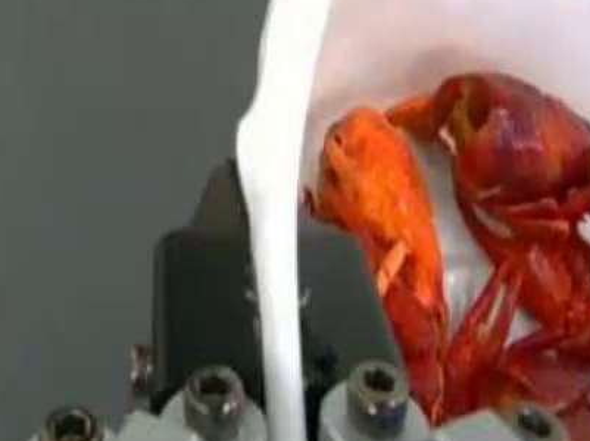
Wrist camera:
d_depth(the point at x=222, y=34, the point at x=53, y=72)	2.8 inches
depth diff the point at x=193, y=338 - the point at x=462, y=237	-4.7 inches
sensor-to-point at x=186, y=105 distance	15.8 inches
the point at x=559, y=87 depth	9.2 inches
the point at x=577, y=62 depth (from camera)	9.1 inches
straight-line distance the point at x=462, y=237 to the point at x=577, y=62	2.1 inches
